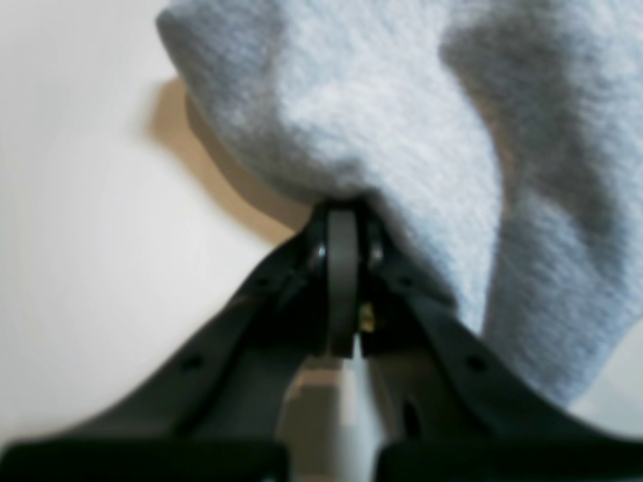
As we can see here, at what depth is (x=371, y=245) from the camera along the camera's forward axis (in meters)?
0.099

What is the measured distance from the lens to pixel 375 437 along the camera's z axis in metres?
0.132

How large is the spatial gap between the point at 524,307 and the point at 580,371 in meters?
0.027

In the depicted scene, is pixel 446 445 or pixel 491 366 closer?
pixel 446 445

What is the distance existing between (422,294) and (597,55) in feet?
0.308

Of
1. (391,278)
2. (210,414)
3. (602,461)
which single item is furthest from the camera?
(391,278)

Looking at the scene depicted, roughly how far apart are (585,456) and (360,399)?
0.333ft

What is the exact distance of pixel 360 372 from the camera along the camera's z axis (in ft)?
0.438

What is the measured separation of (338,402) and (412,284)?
0.069m

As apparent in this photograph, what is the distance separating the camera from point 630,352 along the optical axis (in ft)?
0.454

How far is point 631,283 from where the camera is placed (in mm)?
106

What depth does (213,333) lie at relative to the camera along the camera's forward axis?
0.237 feet

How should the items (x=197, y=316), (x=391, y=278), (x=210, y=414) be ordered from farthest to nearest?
1. (x=197, y=316)
2. (x=391, y=278)
3. (x=210, y=414)

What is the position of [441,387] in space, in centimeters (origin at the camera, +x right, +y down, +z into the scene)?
(2.1, 2.5, 6.1)

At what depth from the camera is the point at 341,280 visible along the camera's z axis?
0.096 meters

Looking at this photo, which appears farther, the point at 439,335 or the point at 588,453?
the point at 439,335

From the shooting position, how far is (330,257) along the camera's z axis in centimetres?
9.7

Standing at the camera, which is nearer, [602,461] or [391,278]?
[602,461]

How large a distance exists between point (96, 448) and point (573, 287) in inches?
4.90

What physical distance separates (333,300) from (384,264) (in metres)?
0.017

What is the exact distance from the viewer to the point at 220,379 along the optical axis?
6.2 centimetres

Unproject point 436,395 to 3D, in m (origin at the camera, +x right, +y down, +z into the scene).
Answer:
(0.021, 0.028, 0.064)

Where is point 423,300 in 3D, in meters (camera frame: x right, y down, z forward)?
(0.023, 0.013, 0.080)
